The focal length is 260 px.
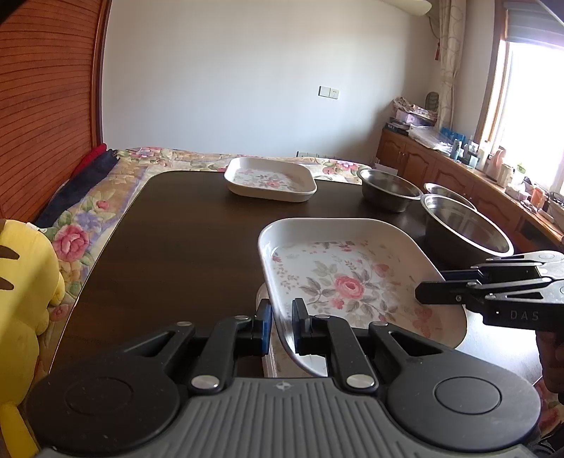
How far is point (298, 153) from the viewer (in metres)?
2.112

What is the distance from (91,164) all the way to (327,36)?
185.4 cm

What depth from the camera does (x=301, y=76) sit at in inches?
68.16

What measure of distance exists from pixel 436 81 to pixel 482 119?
682mm

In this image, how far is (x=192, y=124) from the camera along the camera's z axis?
1.790 meters

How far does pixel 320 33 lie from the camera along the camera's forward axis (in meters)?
1.528

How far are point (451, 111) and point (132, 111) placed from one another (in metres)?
2.525

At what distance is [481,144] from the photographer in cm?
142.0

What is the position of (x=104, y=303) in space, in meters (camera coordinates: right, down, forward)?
(-0.158, 0.051, 0.187)

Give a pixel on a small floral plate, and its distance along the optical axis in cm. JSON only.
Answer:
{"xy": [270, 179], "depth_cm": 44.4}

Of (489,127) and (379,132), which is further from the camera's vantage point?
(379,132)

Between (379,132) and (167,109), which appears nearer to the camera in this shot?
(167,109)

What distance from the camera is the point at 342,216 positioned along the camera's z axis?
0.381 meters

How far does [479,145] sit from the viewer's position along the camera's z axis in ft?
4.671

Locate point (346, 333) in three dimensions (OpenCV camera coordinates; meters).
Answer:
(0.021, 0.030, 0.085)

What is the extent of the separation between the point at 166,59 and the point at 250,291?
2.037 meters

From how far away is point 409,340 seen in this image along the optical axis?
0.254ft

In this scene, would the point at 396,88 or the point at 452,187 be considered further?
the point at 396,88
